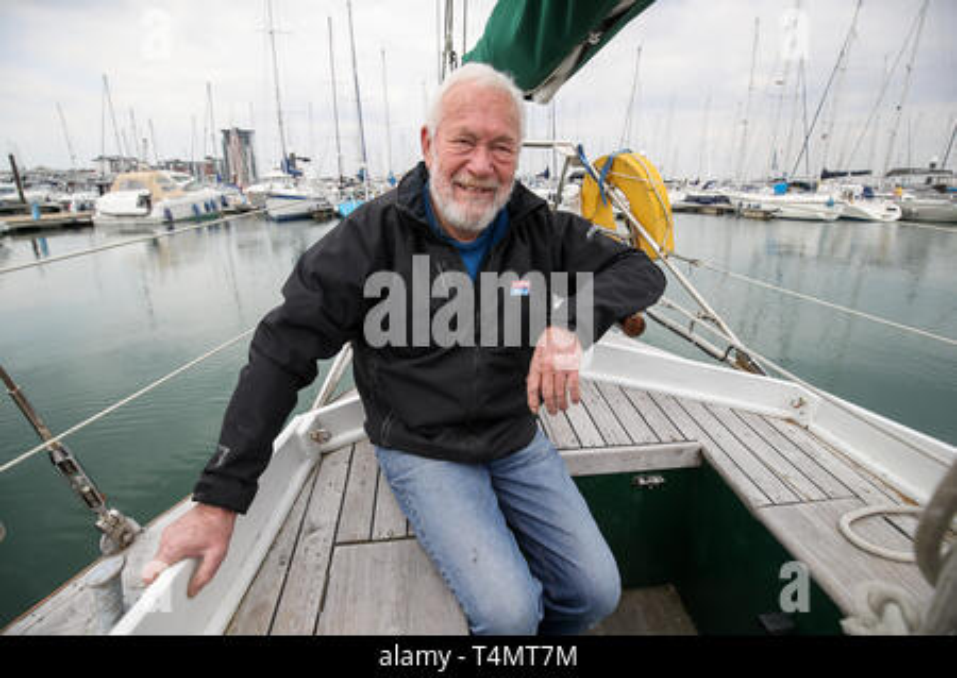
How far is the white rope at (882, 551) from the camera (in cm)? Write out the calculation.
Endpoints: (838, 519), (918, 519)
Physical size ≈ 23.6 cm
Apparent size = 918 - 838 = 80 px
Focal length ≈ 460 px
Depth = focal length * physical size / apparent size = 460 * 23.6 / 80 = 135.7 cm
